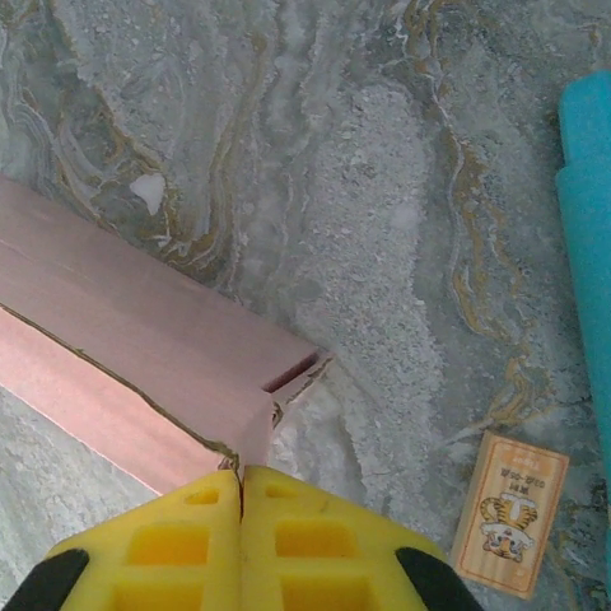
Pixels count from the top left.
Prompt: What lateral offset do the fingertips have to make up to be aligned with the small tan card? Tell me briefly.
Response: Something like 113 mm right.

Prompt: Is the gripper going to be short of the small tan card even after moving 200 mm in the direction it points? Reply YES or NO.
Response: NO

